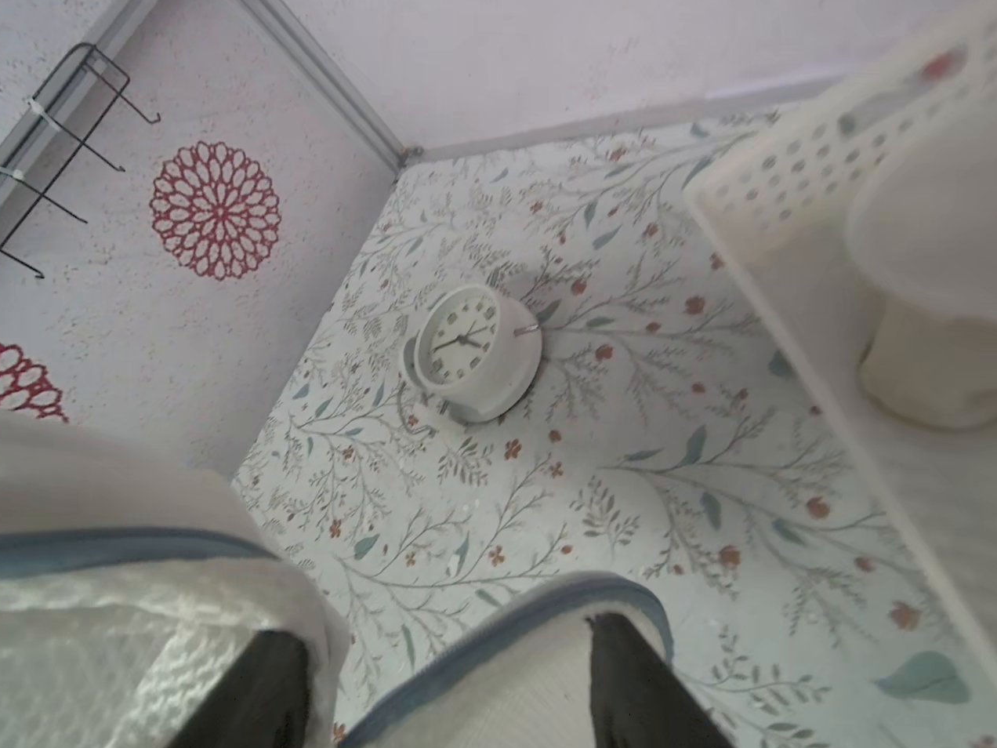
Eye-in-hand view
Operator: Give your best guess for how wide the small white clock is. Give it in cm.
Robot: 12.5 centimetres.
